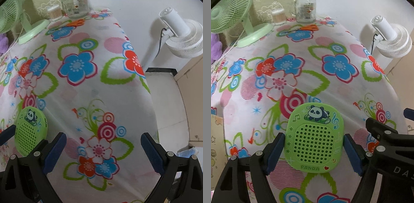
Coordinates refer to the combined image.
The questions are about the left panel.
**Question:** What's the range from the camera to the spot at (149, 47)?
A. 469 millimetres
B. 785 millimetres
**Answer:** A

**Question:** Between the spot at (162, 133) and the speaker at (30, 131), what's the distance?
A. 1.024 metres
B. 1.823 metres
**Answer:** A

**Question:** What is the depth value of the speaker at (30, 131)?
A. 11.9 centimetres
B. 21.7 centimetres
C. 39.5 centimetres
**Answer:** A

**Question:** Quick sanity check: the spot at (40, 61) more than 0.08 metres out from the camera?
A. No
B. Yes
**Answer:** B

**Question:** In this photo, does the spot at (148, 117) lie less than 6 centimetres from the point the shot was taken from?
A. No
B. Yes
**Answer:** A

